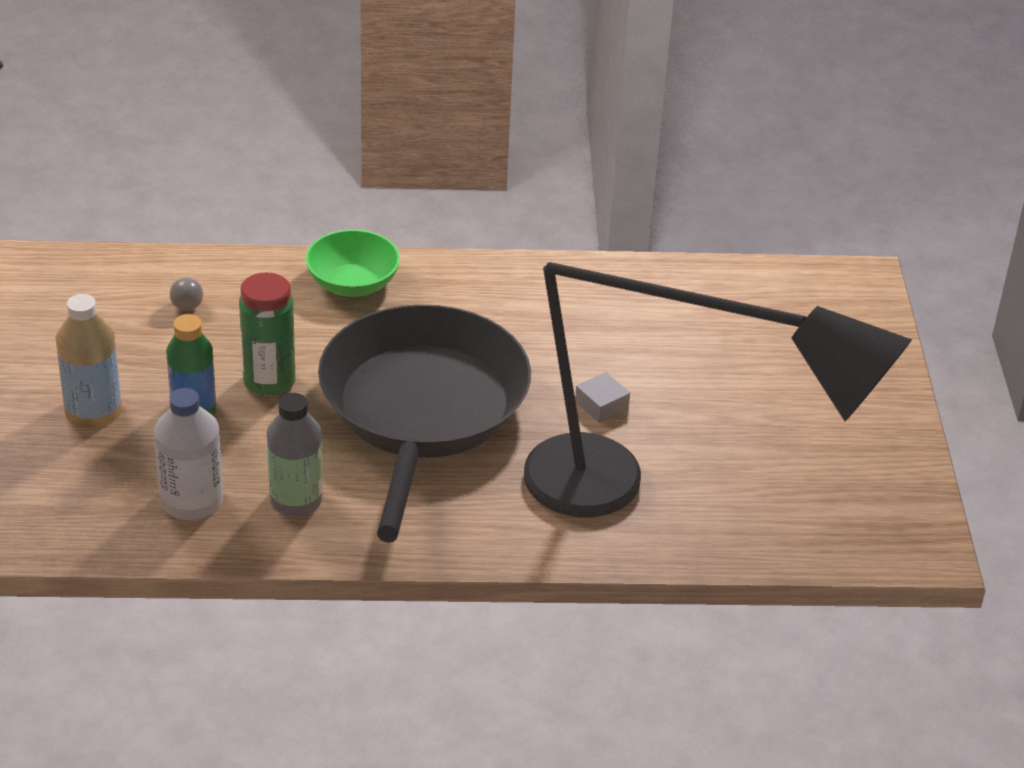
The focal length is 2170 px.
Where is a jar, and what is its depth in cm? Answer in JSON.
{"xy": [267, 334], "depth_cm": 240.2}
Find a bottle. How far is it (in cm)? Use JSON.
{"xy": [188, 458], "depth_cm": 225.4}
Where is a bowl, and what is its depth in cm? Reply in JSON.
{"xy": [352, 262], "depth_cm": 265.6}
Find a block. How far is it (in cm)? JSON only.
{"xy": [602, 397], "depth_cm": 245.2}
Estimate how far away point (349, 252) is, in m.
2.658
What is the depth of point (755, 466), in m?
2.411
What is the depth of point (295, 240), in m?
4.037
